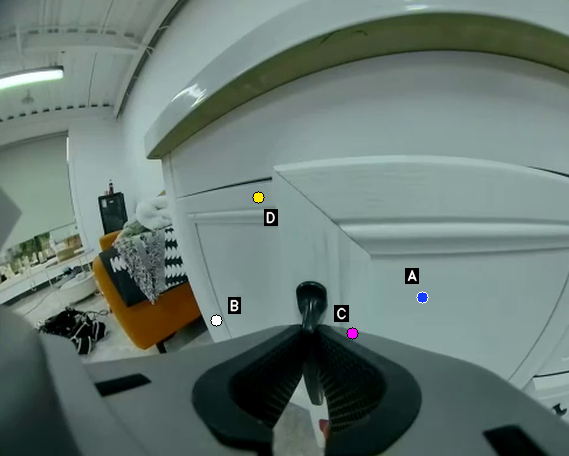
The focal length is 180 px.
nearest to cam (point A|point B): point A
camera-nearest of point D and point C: point C
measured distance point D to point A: 7.8 inches
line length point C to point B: 15.2 inches
